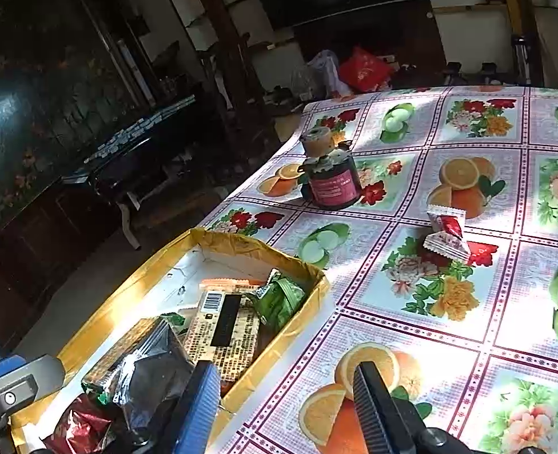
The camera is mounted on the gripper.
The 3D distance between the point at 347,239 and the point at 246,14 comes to 9.0 ft.
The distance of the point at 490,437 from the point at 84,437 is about 0.9 ft.
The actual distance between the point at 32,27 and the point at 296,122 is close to 8.2 ft.
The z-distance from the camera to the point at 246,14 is 8.1 ft.
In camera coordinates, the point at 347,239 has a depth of 1.1 ft.
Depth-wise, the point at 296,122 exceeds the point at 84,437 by 7.1 ft.
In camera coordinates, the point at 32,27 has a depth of 7.0 ft.
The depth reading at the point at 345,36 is 7.2 ft.
